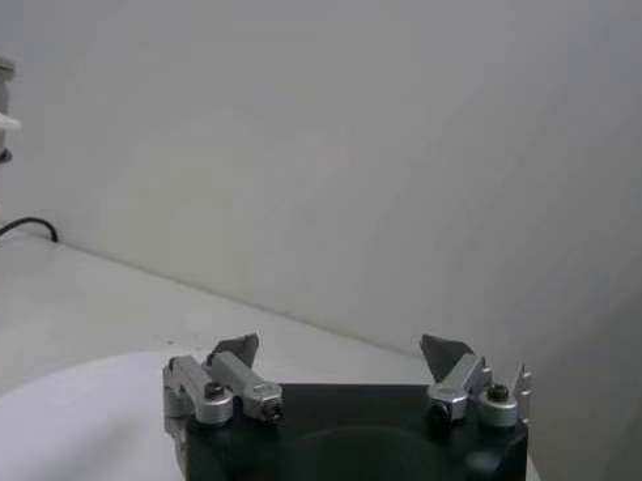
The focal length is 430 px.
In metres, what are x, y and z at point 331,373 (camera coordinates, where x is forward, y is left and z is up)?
(0.459, -0.011, -0.142)

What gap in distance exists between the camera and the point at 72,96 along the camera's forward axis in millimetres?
575

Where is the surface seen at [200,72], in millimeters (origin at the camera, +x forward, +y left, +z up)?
(540, 152, 212)

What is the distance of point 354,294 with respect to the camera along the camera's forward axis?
55.1 centimetres

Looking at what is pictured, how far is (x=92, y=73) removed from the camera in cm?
56.5

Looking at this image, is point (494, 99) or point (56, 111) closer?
point (494, 99)

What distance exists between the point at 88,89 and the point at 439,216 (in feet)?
1.604

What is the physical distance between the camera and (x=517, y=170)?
1.605ft

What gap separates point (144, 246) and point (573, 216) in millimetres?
545

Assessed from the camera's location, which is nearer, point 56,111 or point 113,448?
point 113,448

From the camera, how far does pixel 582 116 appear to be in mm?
466

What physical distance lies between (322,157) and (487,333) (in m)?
0.300

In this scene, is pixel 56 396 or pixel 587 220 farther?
pixel 587 220

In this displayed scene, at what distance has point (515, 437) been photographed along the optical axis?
0.139 metres

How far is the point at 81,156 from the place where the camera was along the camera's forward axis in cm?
58.6

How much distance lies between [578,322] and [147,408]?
0.479 m

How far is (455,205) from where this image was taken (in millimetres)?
509

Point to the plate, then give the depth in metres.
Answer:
(17, 420), 0.266 metres
